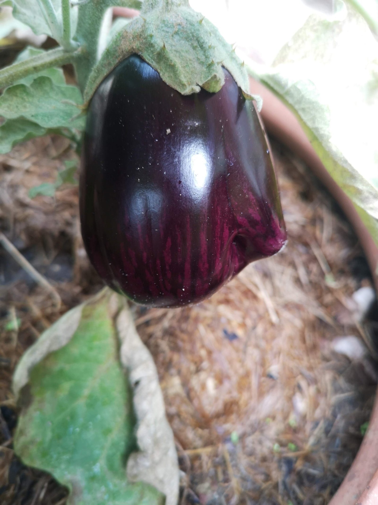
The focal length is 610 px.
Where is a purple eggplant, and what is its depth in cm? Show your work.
Pixel: (175, 186)
Opposite edges: (138, 57), (199, 299)
Span in pixels = √((199 - 138)² + (299 - 57)²) = 250 px
Physical span ≈ 12.0 cm
Depth = focal length × physical span / span in pixels = 610 × 12.0 / 250 = 29.3 cm
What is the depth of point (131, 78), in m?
0.285
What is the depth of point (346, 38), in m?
0.369
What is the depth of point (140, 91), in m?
0.284
